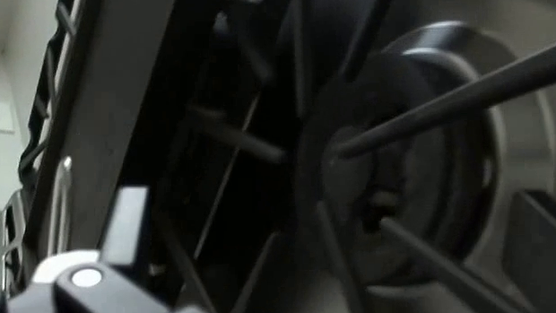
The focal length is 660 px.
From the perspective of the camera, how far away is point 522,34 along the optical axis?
30.2cm

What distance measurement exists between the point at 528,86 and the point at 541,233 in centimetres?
8.6

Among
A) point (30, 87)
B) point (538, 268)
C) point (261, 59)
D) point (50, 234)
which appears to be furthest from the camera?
point (30, 87)

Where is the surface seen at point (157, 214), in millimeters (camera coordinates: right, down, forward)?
(-84, 40, 450)

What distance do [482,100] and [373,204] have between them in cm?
7.9

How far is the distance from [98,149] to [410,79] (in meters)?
0.293

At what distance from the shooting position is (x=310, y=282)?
1.108ft

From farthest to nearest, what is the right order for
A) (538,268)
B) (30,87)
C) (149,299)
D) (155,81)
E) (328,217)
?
1. (30,87)
2. (155,81)
3. (328,217)
4. (538,268)
5. (149,299)

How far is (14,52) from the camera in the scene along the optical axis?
134.0cm

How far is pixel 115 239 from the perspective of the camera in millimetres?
127

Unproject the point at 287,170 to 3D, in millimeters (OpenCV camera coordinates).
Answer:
(4, 8, 367)

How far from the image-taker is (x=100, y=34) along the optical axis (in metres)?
0.553

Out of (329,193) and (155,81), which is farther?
(155,81)

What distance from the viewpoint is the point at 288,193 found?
1.187 feet

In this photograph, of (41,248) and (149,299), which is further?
(41,248)

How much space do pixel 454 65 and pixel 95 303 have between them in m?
0.250

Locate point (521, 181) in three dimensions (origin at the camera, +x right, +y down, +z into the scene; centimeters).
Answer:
(9.2, 0.9, 26.6)

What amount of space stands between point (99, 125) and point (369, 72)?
0.275m

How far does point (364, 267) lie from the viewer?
0.298m

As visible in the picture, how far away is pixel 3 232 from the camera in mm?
858

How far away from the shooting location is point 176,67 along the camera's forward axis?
41.2 cm

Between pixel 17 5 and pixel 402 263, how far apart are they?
4.423 feet

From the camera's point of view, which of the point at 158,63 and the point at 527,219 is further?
the point at 158,63
